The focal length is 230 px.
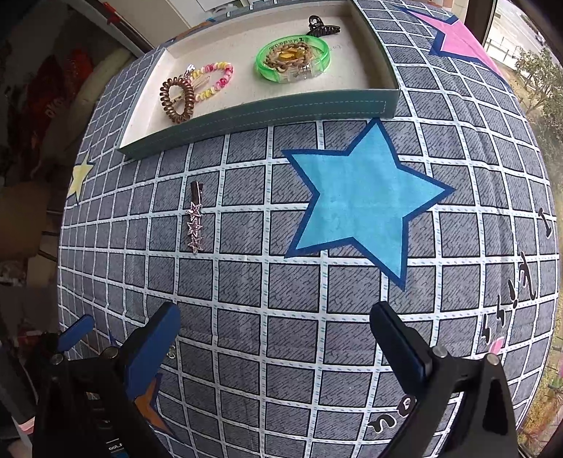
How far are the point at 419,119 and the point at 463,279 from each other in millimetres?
134

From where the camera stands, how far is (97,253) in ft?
0.756

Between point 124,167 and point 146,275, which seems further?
point 124,167

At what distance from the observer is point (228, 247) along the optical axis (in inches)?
6.92

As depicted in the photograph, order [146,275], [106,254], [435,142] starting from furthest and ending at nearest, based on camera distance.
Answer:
[106,254] → [146,275] → [435,142]

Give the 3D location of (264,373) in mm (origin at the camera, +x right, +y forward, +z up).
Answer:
(-13, 149, -112)

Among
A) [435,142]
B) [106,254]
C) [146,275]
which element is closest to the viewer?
[435,142]

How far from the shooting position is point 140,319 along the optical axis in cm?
19.0

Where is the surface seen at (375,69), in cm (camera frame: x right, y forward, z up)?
(9.1, 16.3, 15.5)

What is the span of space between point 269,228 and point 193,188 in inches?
3.03

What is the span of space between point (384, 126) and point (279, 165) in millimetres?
95

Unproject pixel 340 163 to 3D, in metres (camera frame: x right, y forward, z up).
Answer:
(0.045, 0.163, 0.050)

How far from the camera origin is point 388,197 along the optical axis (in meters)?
0.149

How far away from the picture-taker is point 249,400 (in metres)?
0.148

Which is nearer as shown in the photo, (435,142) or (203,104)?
(435,142)

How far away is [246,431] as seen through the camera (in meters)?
0.141

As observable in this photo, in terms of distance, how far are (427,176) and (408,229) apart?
4.7 centimetres

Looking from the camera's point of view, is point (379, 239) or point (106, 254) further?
point (106, 254)

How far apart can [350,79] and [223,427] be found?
351 millimetres

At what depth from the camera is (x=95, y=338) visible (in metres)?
0.213

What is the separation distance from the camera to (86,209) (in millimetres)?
260

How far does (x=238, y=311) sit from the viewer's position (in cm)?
16.4

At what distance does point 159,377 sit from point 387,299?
231mm
